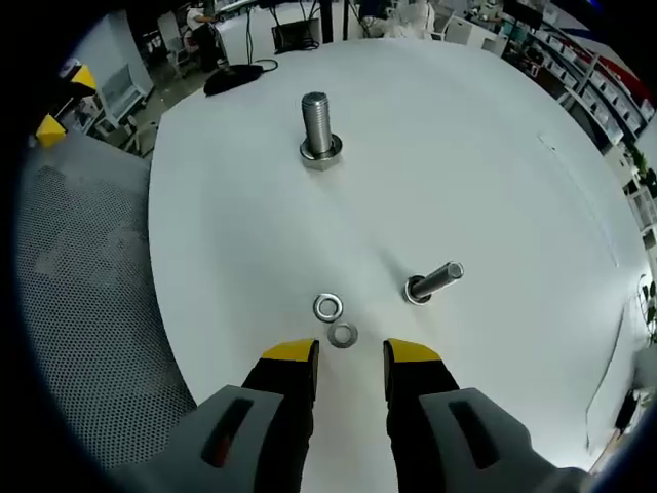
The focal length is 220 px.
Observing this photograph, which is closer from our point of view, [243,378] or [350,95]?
[243,378]

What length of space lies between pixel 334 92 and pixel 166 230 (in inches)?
10.19

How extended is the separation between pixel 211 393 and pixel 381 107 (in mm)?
334

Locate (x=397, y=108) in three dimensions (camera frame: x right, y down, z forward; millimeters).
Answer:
(67, -169, 221)

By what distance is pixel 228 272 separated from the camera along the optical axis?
0.490 feet

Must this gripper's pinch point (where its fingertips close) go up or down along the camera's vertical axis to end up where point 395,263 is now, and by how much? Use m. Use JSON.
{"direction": "up", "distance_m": 0.043}

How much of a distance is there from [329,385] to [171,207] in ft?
0.729

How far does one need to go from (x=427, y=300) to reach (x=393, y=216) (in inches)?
2.71

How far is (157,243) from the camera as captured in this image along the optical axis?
0.521ft

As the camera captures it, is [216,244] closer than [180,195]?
Yes

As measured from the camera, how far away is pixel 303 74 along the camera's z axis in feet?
0.863

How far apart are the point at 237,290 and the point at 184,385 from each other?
0.107 meters

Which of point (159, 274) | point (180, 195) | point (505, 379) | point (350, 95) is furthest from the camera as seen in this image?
point (350, 95)

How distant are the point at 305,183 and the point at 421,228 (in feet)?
0.336

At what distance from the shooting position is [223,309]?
5.47 inches

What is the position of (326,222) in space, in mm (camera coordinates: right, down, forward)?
(-12, -18, 163)

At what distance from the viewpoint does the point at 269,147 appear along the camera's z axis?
0.643 ft

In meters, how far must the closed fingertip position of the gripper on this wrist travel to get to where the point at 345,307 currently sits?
0.022

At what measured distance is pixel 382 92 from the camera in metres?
0.235

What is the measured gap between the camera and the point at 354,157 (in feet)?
0.615

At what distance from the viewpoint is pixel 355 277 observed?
148mm

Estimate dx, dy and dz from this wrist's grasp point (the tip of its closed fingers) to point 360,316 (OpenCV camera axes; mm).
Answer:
(1, -9, 11)

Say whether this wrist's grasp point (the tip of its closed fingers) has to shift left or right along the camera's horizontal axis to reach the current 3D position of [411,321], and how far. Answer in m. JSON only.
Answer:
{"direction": "right", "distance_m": 0.035}

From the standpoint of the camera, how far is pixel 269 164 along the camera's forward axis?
0.187m

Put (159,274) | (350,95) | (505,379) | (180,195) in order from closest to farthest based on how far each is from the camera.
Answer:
(505,379) → (159,274) → (180,195) → (350,95)

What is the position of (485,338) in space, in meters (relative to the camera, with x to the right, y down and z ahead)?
(0.108, 0.070, 0.129)

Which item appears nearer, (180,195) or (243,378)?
(243,378)
